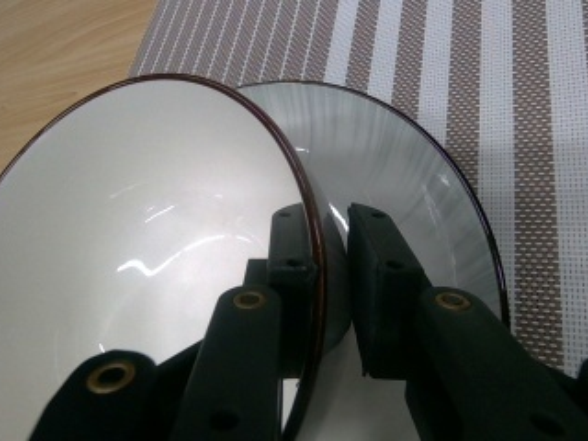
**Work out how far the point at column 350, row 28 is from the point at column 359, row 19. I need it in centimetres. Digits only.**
0.6

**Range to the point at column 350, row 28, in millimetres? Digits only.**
197

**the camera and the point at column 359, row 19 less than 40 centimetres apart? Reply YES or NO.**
YES.

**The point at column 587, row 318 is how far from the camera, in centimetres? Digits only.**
11.2

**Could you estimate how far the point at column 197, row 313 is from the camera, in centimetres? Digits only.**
17.5

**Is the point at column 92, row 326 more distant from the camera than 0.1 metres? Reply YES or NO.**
YES.

